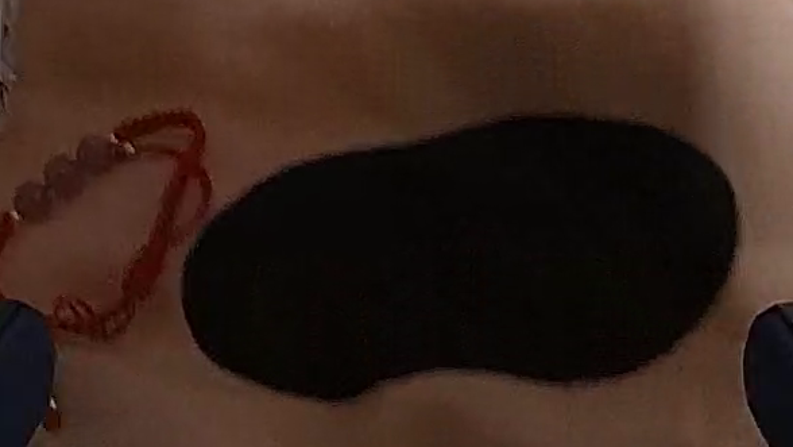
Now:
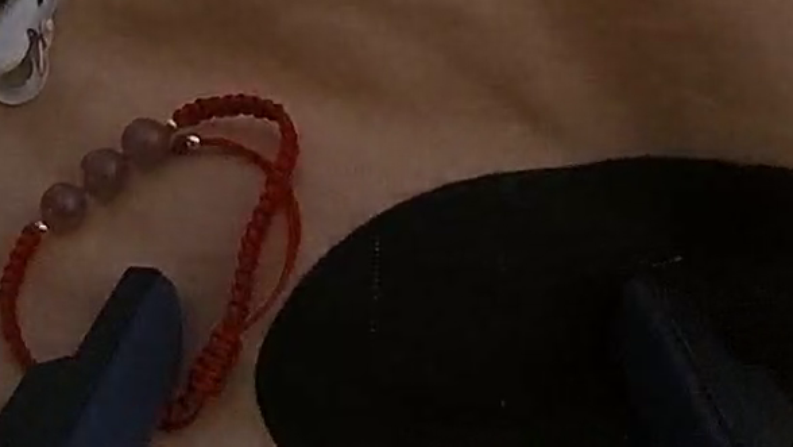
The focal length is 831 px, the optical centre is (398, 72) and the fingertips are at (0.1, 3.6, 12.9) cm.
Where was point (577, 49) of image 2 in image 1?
[418, 53]
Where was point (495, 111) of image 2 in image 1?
[359, 104]
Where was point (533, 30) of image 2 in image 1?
[384, 43]
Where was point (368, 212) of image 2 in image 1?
[262, 179]
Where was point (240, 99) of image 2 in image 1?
[165, 115]
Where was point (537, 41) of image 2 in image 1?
[387, 50]
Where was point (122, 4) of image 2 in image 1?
[68, 54]
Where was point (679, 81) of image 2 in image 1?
[495, 68]
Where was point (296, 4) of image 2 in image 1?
[205, 41]
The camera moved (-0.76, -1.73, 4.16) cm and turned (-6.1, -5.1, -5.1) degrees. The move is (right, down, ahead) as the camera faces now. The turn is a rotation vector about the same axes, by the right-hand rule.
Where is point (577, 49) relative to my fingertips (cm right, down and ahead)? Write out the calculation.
In image 1: (418, 53)
Lens distortion: small
Corrected for the turn = (418, 53) rotated by (6.1, 5.1, 5.1) degrees = (498, -31)
Shift in y = -31 − 49 = -80 px
Pixels from centre = -31 − 72 = -103 px
Depth = (focal length × move down − pixels from centre × move ahead) / shift = (831 × (-1.73) − (-103) × 4.16) / (-80) = (-1437.63 − (-428.48)) / (-80) = -1009.15 / (-80) = 12.6 cm
Right of the camera = (x − centre x) × depth / focal length = (577 − 398) × 12.6 / 831 = 2.7 cm
Down from the camera = (y − centre y) × depth / focal length = (49 − 72) × 12.6 / 831 = -0.3 cm
Offset = (right, down, depth) − fingertips = (2.7, -0.3, 12.6) − (0.1, 3.6, 12.9) = (2.6, -3.9, -0.3) cm
Between the fingers? no
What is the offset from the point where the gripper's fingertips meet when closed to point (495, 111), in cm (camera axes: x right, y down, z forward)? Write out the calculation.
In image 1: (359, 104)
Lens distortion: small
Corrected for the turn = (359, 104) rotated by (6.1, 5.1, 5.1) degrees = (434, 15)
Shift in y = 15 − 111 = -96 px
Pixels from centre = 15 − 72 = -57 px
Depth = (focal length × move down − pixels from centre × move ahead) / shift = (831 × (-1.73) − (-57) × 4.16) / (-96) = (-1437.63 − (-237.12)) / (-96) = -1200.51 / (-96) = 12.5 cm
Right of the camera = (x − centre x) × depth / focal length = (495 − 398) × 12.5 / 831 = 1.5 cm
Down from the camera = (y − centre y) × depth / focal length = (111 − 72) × 12.5 / 831 = 0.6 cm
Offset = (right, down, depth) − fingertips = (1.5, 0.6, 12.5) − (0.1, 3.6, 12.9) = (1.4, -3.0, -0.4) cm
Between the fingers? no
